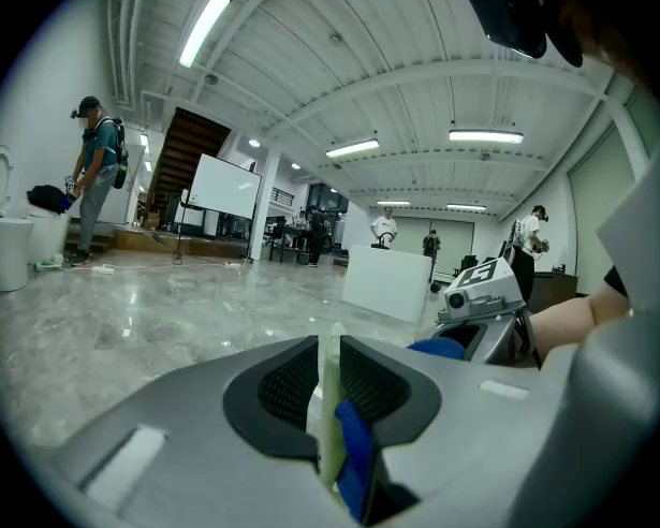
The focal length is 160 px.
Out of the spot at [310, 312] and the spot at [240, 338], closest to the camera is the spot at [240, 338].
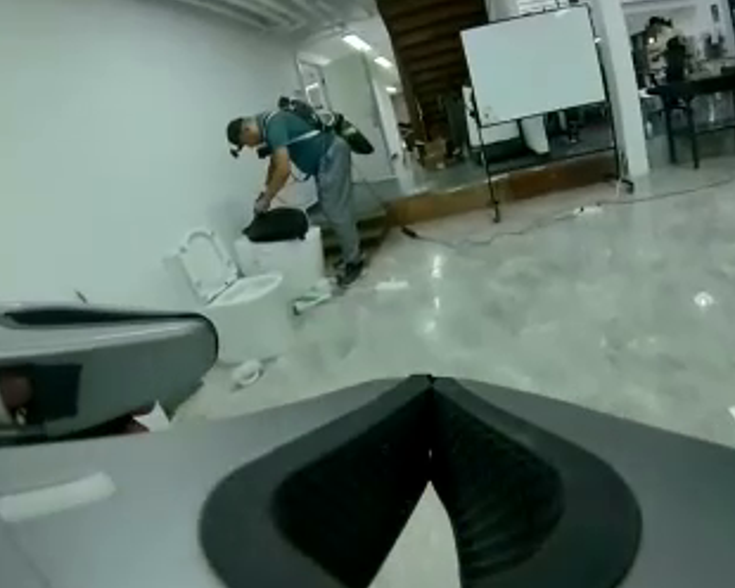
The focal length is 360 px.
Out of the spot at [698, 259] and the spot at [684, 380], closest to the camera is the spot at [684, 380].
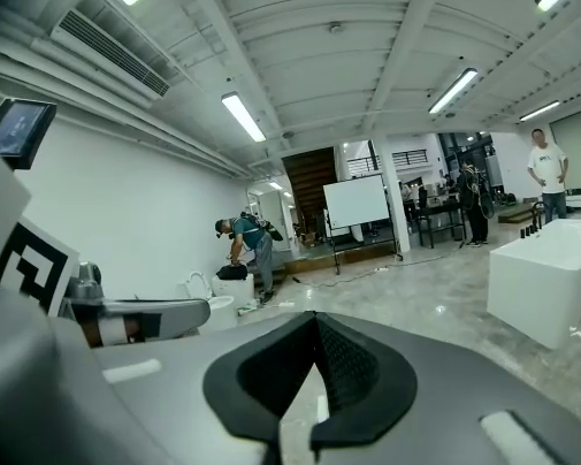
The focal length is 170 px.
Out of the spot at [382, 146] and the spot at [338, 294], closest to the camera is the spot at [338, 294].
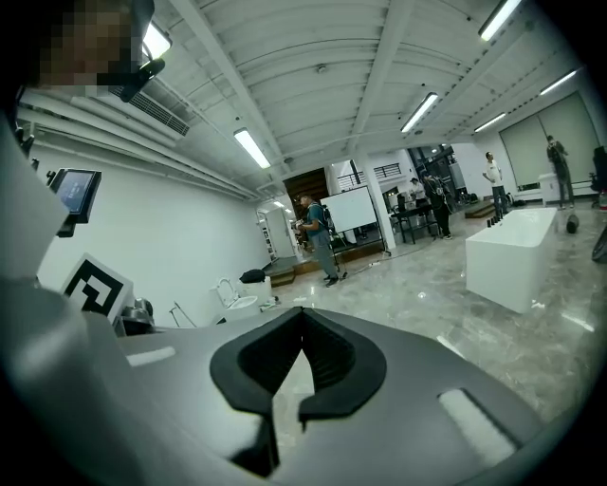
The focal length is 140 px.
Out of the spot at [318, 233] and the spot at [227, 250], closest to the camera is the spot at [318, 233].
